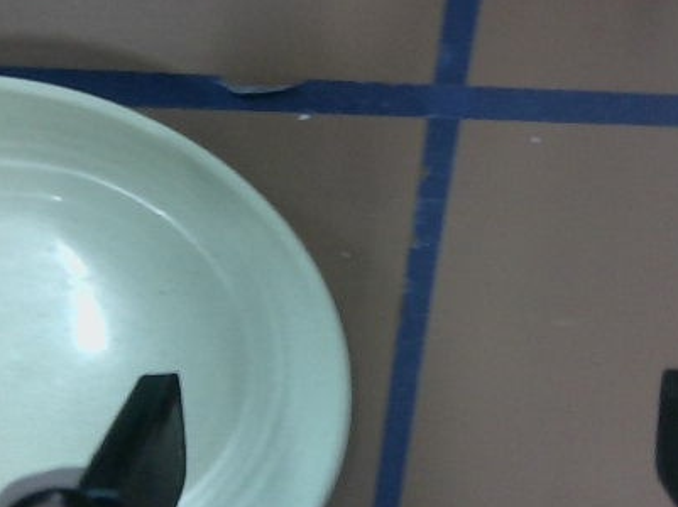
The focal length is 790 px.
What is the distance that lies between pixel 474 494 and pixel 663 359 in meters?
0.08

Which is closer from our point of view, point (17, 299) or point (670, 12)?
point (670, 12)

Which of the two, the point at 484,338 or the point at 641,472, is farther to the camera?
the point at 641,472

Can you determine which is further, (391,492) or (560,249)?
(391,492)

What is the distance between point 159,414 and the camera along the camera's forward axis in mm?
133

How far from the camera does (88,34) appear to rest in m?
0.20

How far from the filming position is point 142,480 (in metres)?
0.12

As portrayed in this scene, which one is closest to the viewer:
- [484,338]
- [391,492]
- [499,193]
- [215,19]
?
[215,19]

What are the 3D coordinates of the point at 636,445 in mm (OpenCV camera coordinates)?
(100, 64, 267)

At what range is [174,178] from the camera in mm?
207

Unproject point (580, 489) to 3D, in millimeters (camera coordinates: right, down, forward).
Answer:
(83, 81, 274)

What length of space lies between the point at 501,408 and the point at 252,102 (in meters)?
0.13

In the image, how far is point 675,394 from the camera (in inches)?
5.38

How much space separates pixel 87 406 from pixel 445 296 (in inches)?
4.44

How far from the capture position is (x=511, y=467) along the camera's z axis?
0.27 meters

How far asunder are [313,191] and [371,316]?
44 mm

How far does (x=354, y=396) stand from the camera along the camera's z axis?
0.818 feet

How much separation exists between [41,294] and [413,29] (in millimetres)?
126

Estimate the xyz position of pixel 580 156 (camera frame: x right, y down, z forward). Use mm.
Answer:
(68, -27, 219)

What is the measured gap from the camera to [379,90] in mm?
206

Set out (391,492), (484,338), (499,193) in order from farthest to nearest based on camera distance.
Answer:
(391,492), (484,338), (499,193)

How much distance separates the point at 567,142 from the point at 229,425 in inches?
5.17

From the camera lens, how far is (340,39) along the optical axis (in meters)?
0.20
